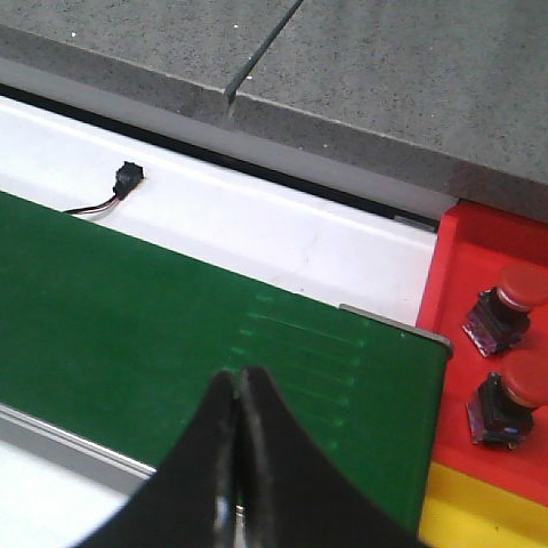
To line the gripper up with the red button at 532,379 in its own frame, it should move 7.0 in to the right and 4.7 in down.
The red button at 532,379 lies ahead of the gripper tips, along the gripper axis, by 8.0 in.
